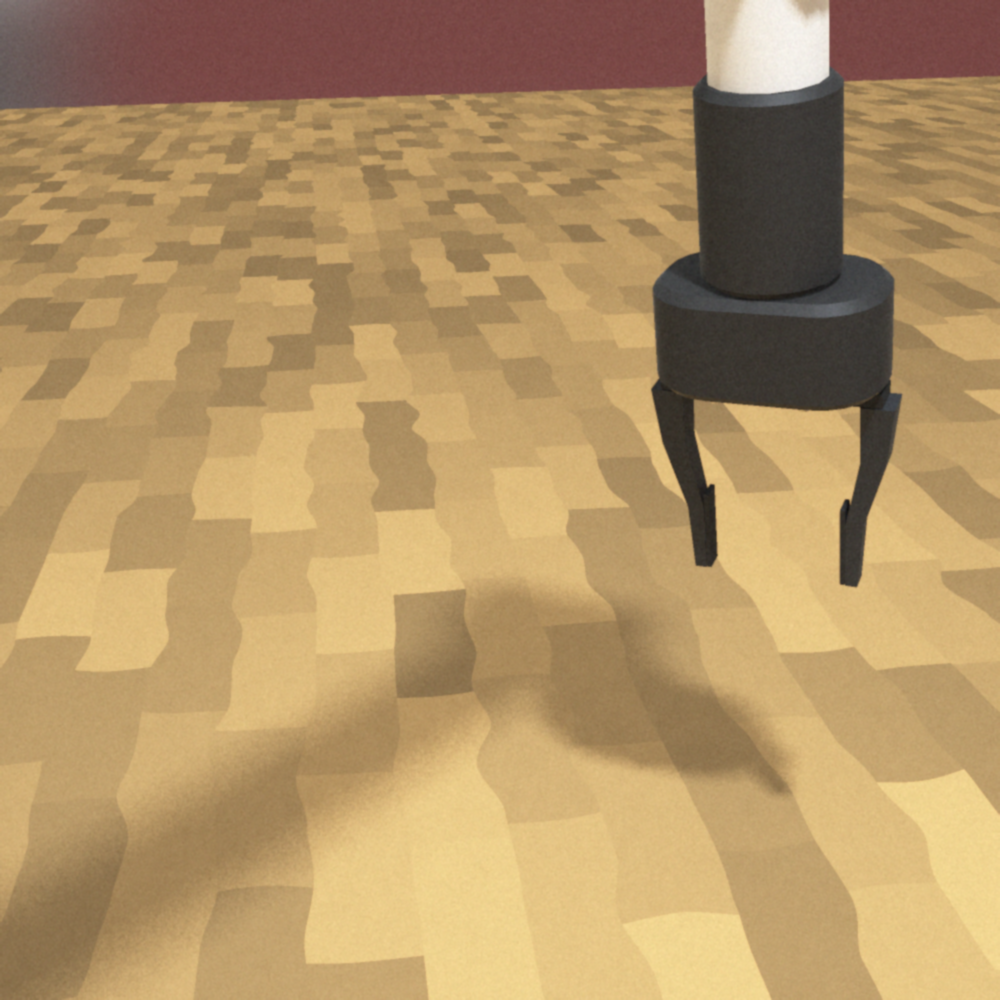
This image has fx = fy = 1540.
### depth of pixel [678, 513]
approximately 1110 mm

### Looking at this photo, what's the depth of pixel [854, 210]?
approximately 2344 mm

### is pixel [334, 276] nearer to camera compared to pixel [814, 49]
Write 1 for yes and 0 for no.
0

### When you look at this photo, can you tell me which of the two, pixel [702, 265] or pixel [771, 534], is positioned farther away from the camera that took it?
pixel [771, 534]

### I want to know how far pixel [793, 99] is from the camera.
approximately 511 mm

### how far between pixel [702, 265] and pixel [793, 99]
approximately 73 mm

